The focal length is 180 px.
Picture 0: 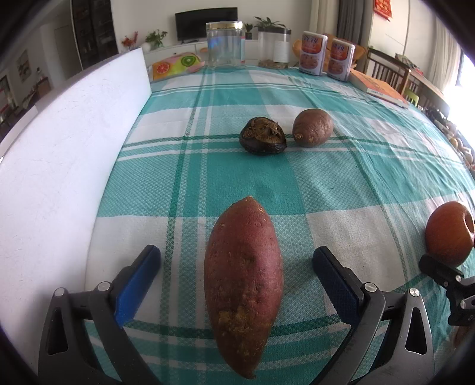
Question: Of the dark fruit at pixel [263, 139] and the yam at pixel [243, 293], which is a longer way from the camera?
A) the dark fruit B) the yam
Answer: A) the dark fruit

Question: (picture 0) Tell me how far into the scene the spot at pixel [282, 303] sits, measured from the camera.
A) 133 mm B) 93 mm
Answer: B) 93 mm

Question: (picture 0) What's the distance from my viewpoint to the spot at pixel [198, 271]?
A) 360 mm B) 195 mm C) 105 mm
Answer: C) 105 mm

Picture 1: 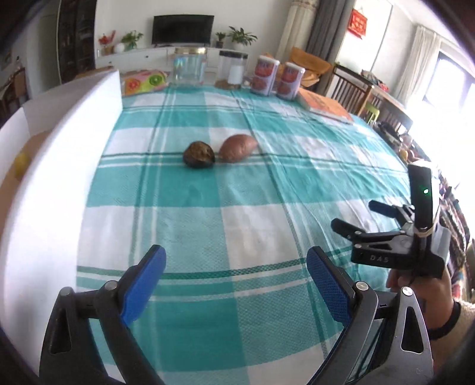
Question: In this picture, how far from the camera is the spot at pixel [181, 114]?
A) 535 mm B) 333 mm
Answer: B) 333 mm

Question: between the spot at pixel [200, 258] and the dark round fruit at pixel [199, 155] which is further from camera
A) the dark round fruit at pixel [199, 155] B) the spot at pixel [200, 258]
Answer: A) the dark round fruit at pixel [199, 155]

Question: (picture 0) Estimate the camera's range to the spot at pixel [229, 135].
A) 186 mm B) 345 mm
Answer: A) 186 mm

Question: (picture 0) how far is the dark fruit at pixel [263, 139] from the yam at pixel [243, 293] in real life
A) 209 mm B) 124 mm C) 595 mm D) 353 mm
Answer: B) 124 mm

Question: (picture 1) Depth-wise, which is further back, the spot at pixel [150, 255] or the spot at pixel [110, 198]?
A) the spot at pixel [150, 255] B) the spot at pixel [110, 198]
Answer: B) the spot at pixel [110, 198]

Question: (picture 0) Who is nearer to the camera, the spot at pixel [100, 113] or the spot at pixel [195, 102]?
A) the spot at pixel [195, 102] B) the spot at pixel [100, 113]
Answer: B) the spot at pixel [100, 113]

